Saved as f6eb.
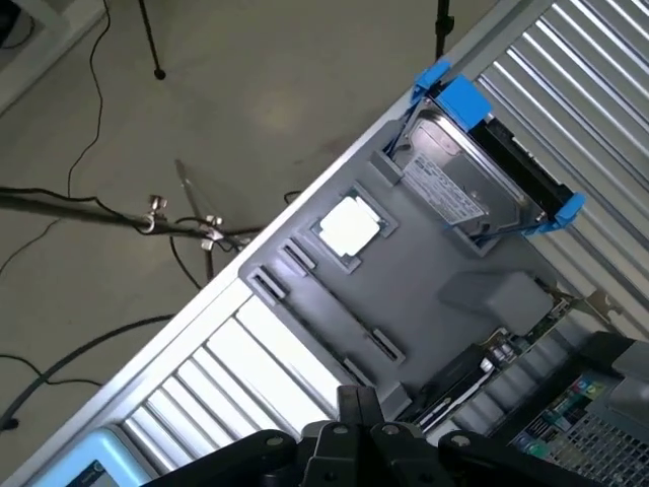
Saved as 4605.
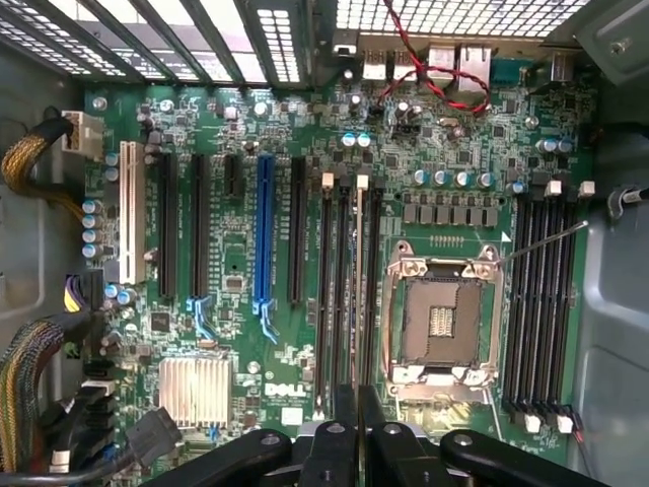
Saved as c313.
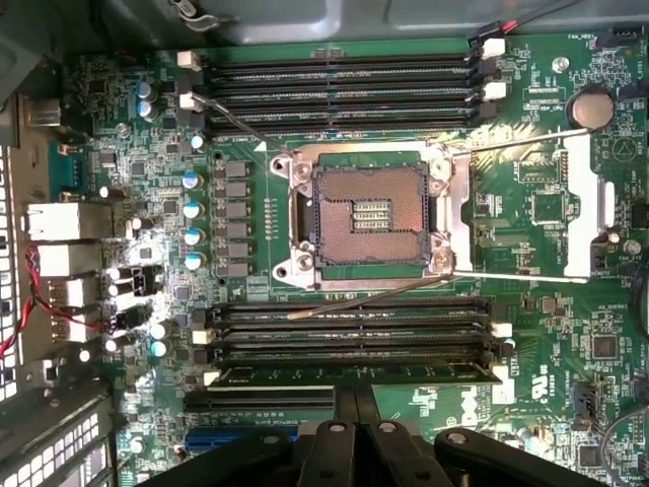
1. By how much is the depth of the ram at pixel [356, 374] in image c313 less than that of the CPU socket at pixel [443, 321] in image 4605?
2.6 inches
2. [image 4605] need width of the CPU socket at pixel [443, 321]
approx. 3.0 inches
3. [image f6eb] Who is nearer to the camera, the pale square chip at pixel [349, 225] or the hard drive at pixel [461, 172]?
the hard drive
